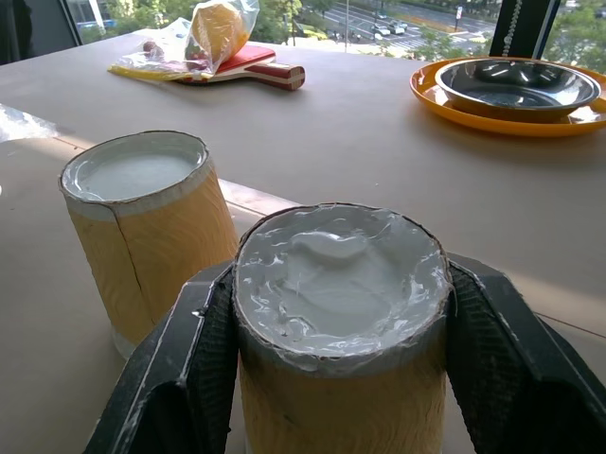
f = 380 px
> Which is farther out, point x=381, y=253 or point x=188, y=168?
My answer is point x=188, y=168.
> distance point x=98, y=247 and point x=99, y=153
approx 40 millimetres
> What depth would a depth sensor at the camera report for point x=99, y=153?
146 millimetres from the camera.
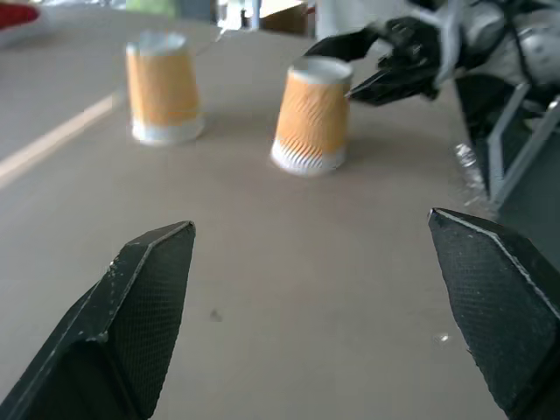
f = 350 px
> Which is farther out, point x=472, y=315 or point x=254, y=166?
My answer is point x=254, y=166.
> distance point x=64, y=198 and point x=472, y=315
approx 275 millimetres
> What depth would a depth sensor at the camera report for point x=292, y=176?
306 millimetres from the camera.
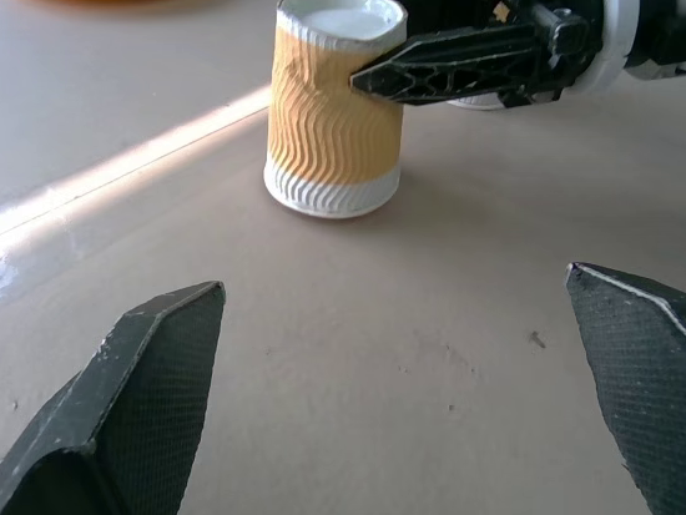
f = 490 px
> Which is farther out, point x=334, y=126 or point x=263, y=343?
My answer is point x=334, y=126.
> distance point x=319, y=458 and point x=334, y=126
approx 135 millimetres
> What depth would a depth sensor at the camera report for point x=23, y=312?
181 millimetres from the camera.
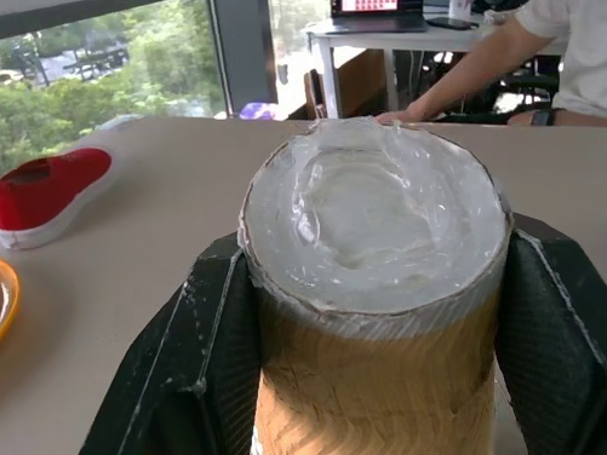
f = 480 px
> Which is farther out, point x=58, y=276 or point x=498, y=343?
My answer is point x=58, y=276.
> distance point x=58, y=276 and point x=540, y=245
approx 393 millimetres
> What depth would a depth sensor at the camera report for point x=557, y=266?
68 millimetres from the camera.
